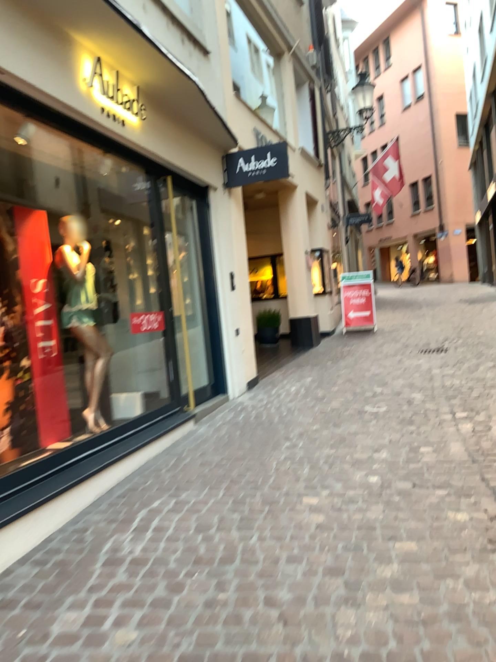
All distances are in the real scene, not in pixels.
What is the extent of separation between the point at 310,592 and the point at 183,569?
0.60 meters

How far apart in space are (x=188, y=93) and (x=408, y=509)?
3.57 meters

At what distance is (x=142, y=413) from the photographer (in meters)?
4.66

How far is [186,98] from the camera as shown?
4.62 m

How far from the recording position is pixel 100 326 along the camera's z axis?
14.9 feet

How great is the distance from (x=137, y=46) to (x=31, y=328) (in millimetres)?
2101

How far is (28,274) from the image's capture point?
13.3 ft

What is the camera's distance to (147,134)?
173 inches

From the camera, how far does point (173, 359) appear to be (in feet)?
16.2

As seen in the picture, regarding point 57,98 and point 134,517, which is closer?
point 134,517

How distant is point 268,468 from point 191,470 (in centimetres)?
53

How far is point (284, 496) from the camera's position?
10.6 ft

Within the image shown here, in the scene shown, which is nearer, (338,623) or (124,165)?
(338,623)

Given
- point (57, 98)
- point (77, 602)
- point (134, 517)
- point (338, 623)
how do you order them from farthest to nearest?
point (57, 98) > point (134, 517) > point (77, 602) > point (338, 623)

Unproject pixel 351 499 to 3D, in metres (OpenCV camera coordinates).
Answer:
(0.59, 0.99, 3.13)

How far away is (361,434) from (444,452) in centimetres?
70

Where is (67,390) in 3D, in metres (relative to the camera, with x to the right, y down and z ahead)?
(-1.43, 0.53, 4.40)

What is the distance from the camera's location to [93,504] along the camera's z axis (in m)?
3.23

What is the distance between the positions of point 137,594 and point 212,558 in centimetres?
40

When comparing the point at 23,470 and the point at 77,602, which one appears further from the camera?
the point at 23,470

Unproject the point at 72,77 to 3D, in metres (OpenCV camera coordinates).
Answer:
(-1.09, -1.53, 3.44)

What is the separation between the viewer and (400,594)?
7.20 ft

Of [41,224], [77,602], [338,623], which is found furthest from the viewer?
[41,224]
